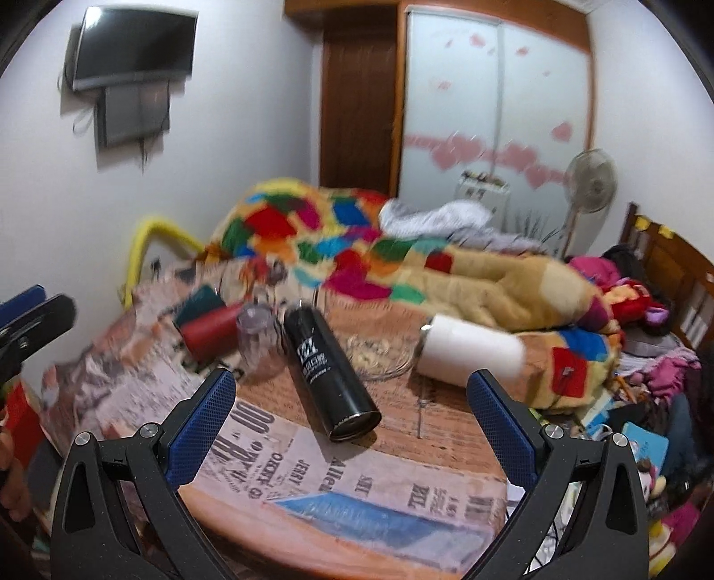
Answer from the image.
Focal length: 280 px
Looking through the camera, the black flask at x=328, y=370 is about 30.4 cm away.
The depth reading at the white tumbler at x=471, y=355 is 30.5 cm.
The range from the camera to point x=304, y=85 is 214.2 cm.
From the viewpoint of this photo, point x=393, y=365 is 38.3 cm away.
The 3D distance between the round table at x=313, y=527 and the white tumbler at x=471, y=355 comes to 26.5 cm.
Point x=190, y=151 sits 125.7 cm from the camera.
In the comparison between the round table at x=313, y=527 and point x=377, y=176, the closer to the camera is the round table at x=313, y=527.
